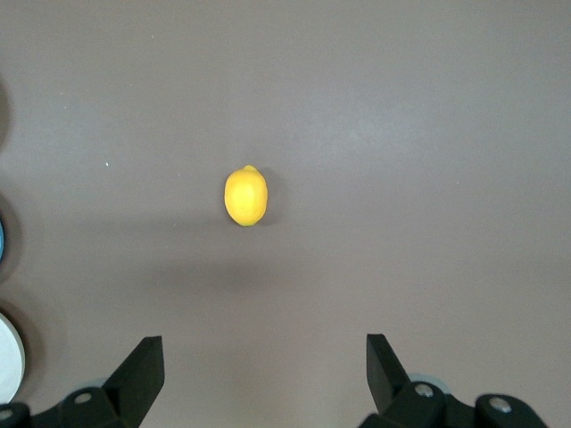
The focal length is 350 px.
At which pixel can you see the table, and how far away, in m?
(264, 360), 0.601 m

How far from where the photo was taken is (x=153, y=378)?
0.455 ft

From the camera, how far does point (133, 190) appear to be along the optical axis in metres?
0.565

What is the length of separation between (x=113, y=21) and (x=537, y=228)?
752mm

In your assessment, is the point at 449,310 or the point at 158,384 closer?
the point at 158,384

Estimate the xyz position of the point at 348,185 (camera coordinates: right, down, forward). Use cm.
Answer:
(9.8, -4.9, 55.7)

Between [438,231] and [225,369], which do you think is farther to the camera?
[225,369]

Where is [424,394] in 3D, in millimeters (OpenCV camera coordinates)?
(40, 53, 102)

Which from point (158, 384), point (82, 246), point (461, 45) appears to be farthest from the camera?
point (82, 246)

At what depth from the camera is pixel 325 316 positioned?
1.928ft

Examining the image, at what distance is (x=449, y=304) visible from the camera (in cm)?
58.0

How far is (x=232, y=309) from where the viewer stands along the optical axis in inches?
23.21

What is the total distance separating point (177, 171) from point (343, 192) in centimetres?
27.1

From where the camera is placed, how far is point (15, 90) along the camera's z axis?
1.796ft

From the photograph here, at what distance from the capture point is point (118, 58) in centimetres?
53.8

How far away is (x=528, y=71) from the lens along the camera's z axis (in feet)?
1.728

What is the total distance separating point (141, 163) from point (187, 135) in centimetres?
8.9

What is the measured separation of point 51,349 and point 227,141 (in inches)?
19.06
